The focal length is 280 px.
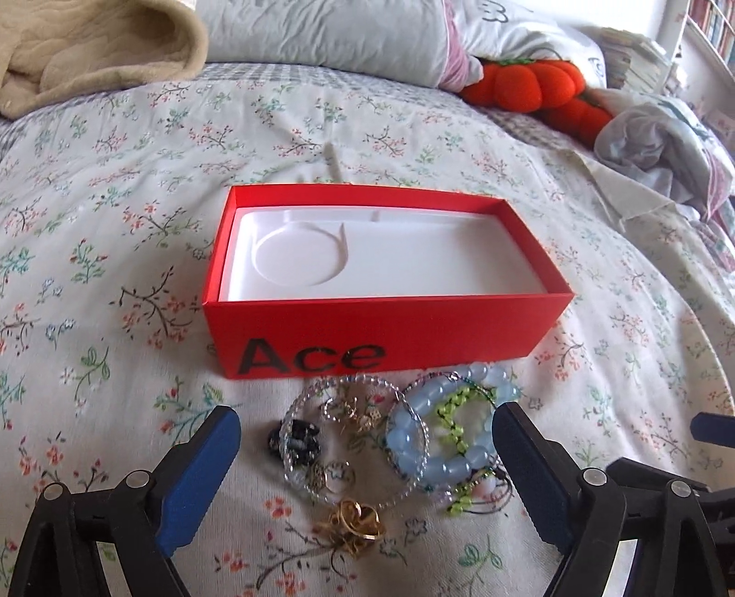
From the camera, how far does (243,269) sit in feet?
0.531

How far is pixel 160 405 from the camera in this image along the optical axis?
140mm

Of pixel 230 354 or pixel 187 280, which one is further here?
pixel 187 280

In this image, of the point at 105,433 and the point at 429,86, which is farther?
the point at 429,86

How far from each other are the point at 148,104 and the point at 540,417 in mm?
562

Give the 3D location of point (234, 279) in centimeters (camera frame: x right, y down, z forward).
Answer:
(-6.5, -1.5, 15.4)

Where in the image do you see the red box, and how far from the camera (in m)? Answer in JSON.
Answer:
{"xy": [381, 330], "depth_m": 0.148}

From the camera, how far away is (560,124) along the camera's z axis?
2.219 ft

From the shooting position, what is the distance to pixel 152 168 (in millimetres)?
276

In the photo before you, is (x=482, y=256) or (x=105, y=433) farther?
(x=482, y=256)

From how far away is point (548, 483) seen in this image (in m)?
0.069

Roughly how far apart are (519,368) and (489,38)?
0.894 metres

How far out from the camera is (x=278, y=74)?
45.9 cm

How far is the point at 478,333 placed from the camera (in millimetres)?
165

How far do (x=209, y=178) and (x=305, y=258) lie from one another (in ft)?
0.592

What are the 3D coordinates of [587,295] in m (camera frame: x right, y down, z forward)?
(0.203, -0.013, 0.267)

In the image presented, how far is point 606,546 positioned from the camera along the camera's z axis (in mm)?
42

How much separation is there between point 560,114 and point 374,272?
2.748ft
